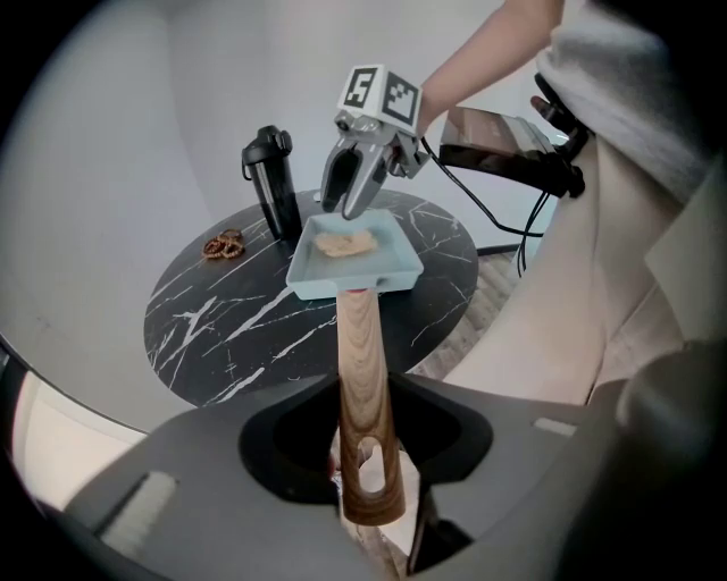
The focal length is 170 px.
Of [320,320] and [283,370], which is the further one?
[320,320]

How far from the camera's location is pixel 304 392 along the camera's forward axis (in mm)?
70

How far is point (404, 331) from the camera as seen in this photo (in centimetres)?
17.7

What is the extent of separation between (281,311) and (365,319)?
0.13 metres

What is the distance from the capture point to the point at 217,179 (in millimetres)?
669

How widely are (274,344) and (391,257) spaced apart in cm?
20.0

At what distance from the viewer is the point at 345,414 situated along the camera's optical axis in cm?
8.1

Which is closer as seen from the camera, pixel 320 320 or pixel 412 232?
pixel 320 320

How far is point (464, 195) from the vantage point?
100.4 cm

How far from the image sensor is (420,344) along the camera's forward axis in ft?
0.54

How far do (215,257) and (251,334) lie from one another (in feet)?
0.91

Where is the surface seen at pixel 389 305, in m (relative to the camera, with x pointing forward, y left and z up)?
(0.202, -0.031, -0.019)

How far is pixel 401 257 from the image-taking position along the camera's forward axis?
0.25 m

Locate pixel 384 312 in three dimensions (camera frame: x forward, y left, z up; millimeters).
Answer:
(196, -25, -26)

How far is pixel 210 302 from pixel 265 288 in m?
0.10

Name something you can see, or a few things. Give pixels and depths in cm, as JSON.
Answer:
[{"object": "dark bottle", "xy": [270, 182], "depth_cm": 25.9}]

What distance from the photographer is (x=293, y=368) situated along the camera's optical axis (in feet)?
0.50

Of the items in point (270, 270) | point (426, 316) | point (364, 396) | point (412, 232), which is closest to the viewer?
point (364, 396)
